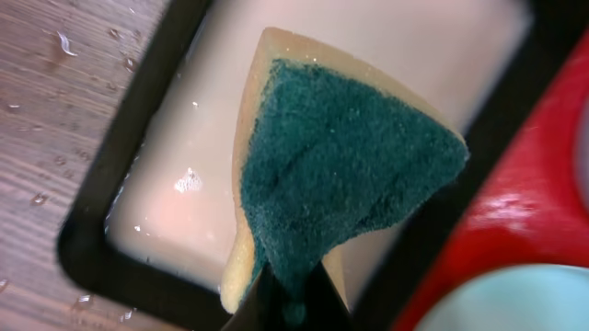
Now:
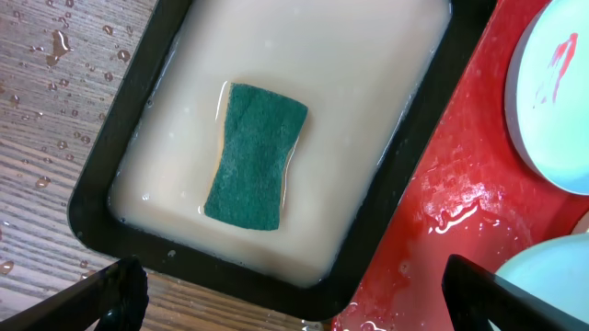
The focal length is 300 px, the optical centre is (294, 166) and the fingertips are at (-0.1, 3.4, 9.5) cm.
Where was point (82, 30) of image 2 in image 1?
[85, 33]
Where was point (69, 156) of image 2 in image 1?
[67, 174]
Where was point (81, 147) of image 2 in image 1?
[80, 164]
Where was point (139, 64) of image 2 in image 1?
[147, 72]
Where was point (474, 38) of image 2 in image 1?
[554, 66]
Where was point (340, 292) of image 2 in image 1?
out of view
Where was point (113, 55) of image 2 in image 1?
[118, 63]
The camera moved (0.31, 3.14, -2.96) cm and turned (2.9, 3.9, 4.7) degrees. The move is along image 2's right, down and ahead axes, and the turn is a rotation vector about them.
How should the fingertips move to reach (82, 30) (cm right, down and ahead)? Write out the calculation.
Match in image 1: (85, 33)
Lens distortion: small
With the camera's turn undone = (85, 33) rotated by (-2.9, -3.9, -4.7) degrees = (48, 63)
Disparity in x = 48 - 82 = -34 px
Pixels from centre = 48 - 294 = -246 px
Depth = (focal length · move right - pixels from centre · move ahead) / disparity = (300 · 0.31 - (-246) · (-2.96)) / (-34) = (93 - 728.16) / (-34) = -635.16 / (-34) = 18.7 cm
Right of the camera ≈ -13.4 cm
Down from the camera ≈ -8.6 cm
From the fingertips = (right, down, depth) - fingertips = (-13.4, -8.6, 18.7) - (-0.1, 3.4, 9.5) = (-13.3, -12.0, 9.2) cm
Is that point where the fingertips would close? no
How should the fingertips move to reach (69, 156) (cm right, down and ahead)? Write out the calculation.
Match in image 1: (67, 174)
Lens distortion: small
With the camera's turn undone = (67, 174) rotated by (-2.9, -3.9, -4.7) degrees = (34, 211)
Disparity in y = 211 - 156 = 55 px
Pixels from centre = 211 - 166 = 45 px
Depth = (focal length · move down - pixels from centre · move ahead) / disparity = (300 · 3.14 - 45 · (-2.96)) / 55 = (942 - (-133.2)) / 55 = 1075.2 / 55 = 19.5 cm
Right of the camera ≈ -14.8 cm
Down from the camera ≈ -0.6 cm
From the fingertips = (right, down, depth) - fingertips = (-14.8, -0.6, 19.5) - (-0.1, 3.4, 9.5) = (-14.7, -4.0, 10.0) cm
Is that point where the fingertips would close? no
